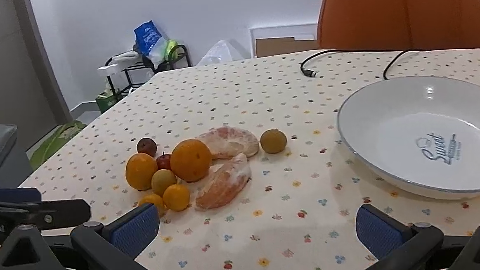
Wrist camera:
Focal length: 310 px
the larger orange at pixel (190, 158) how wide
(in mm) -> It's about 40 mm across.
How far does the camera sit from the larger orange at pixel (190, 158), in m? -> That's 0.296 m.
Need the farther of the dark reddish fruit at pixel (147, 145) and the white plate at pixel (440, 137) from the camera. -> It would be the dark reddish fruit.
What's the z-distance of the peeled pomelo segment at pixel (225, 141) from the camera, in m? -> It's 0.334 m away.
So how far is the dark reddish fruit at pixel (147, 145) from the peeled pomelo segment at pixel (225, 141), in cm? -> roughly 9.9 cm
